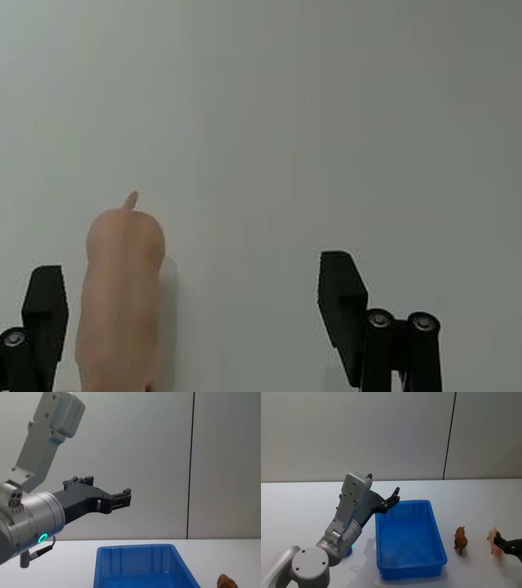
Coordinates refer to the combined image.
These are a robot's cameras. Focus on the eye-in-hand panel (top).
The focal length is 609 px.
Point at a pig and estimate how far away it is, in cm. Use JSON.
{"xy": [117, 311], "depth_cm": 20.9}
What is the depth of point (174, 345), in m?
0.25
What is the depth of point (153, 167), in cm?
30.7
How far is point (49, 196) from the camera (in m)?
0.29
